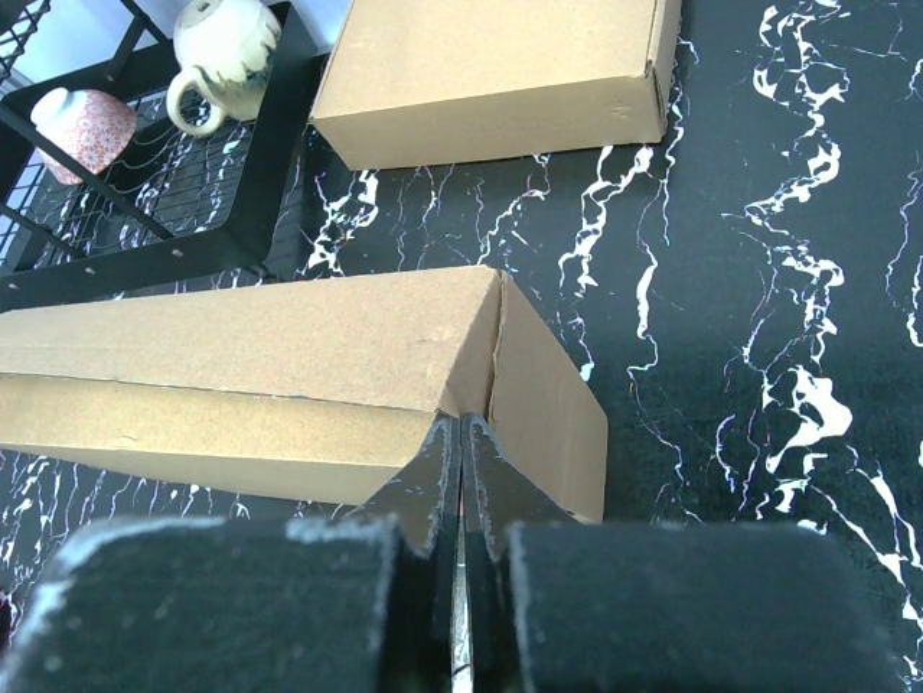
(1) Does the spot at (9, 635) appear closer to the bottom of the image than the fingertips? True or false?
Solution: true
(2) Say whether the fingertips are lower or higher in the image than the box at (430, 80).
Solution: lower
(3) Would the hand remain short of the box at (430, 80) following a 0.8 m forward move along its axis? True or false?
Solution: false
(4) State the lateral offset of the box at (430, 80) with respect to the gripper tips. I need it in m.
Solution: left: 0.023 m
